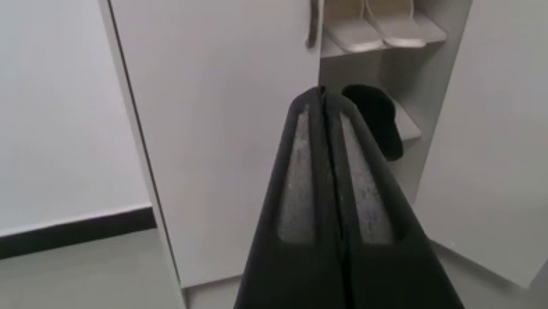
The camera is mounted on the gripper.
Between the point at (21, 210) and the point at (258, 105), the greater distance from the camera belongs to the point at (21, 210).
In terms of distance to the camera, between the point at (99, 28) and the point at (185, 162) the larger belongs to the point at (99, 28).
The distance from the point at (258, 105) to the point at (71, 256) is 68.3 centimetres.
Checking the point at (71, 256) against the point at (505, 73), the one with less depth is the point at (505, 73).
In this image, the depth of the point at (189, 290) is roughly 95.1 centimetres.
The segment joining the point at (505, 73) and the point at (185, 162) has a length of 46.4 centimetres.
